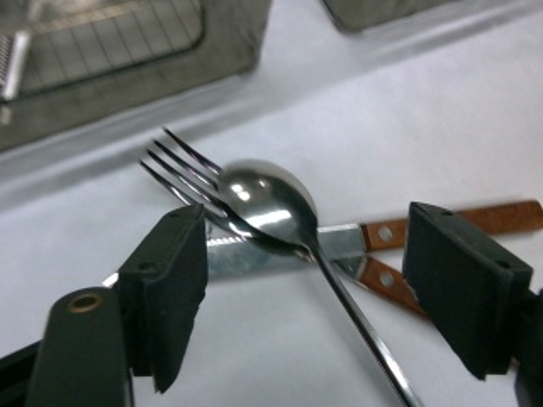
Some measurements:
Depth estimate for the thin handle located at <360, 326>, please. 6.1in
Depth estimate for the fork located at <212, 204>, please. 6.4in
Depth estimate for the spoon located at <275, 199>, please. 6.2in
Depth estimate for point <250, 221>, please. 6.1in
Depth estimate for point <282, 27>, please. 7.9in
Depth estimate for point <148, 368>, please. 2.7in
